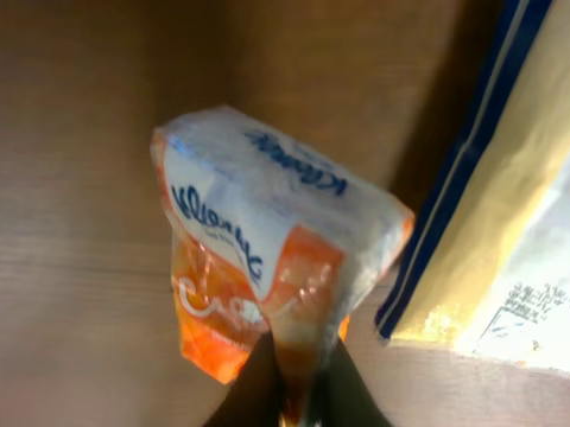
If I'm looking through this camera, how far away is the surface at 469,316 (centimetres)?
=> Somewhere near 12.8 cm.
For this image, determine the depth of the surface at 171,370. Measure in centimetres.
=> It's 21.0 cm away.
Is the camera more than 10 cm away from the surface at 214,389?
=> yes
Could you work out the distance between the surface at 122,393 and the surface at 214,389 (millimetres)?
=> approx 56 mm
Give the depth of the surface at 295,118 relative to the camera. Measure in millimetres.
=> 143 mm, roughly.
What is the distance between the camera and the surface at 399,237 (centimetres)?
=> Looks like 8.4 cm.
